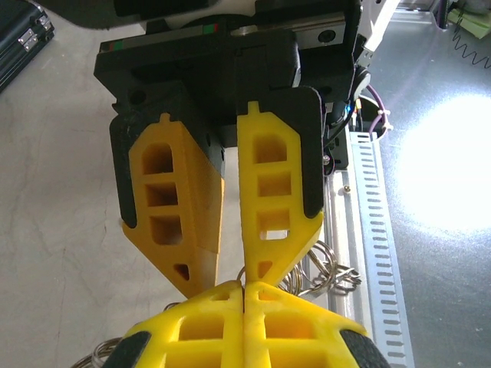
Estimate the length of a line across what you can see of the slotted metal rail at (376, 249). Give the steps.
Actual size ≈ 4.3 cm
Opposite edges: (363, 252), (395, 247)
Size in the image = √((395 - 363)² + (252 - 247)²) = 32 px
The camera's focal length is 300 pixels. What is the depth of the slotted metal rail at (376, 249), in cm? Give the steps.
Distance from the camera = focal length · actual size / size in the image = 300 · 4.3 / 32 = 40.3 cm
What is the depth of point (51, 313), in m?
0.34
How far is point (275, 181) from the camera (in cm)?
9.7
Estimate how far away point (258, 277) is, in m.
0.10
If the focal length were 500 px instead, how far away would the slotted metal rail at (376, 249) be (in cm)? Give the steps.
Distance from the camera = focal length · actual size / size in the image = 500 · 4.3 / 32 = 67.2 cm
